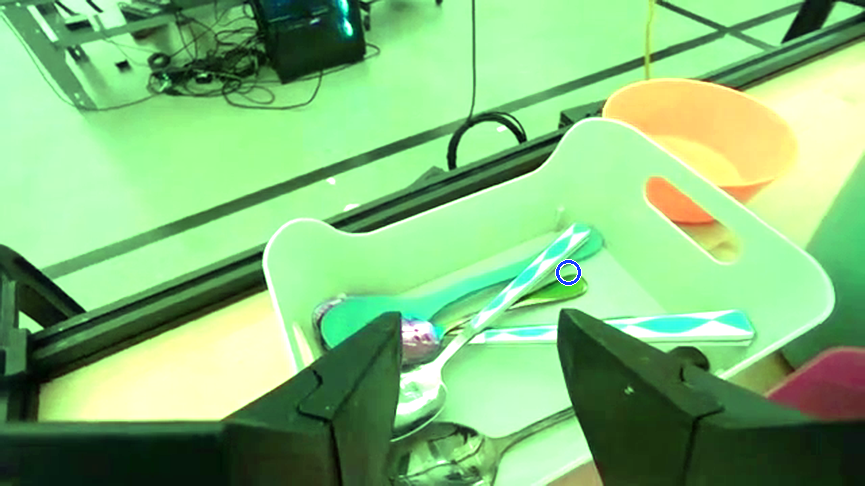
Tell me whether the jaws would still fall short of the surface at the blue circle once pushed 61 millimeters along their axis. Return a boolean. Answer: true
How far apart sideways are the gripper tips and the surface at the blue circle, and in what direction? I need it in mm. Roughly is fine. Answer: 70 millimeters to the right
